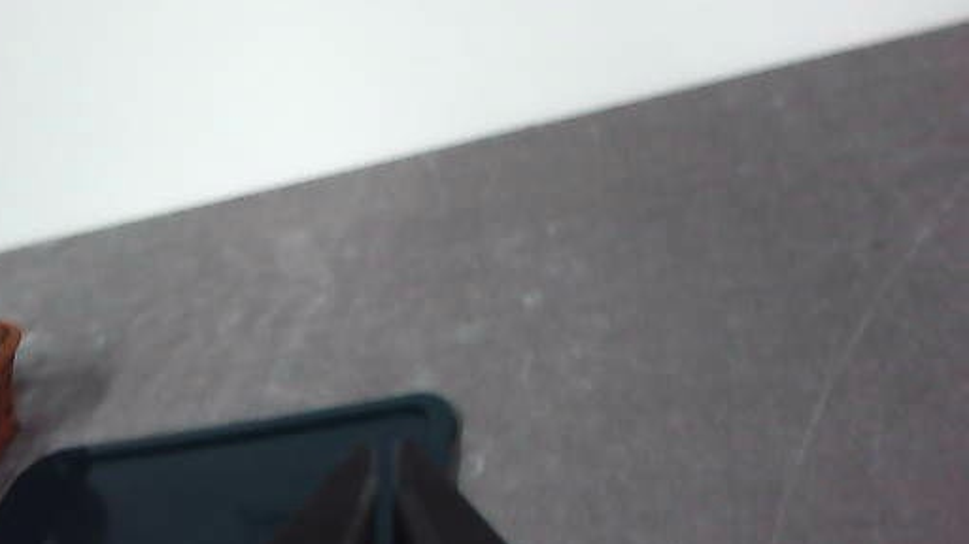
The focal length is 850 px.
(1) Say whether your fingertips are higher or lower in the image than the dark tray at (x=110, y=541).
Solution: The fingertips are higher in the image.
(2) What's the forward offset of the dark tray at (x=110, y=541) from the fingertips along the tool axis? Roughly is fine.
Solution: 10 in.
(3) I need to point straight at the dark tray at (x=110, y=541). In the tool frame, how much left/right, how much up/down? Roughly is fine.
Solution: You'd move 5 in to the left and 9 in down.
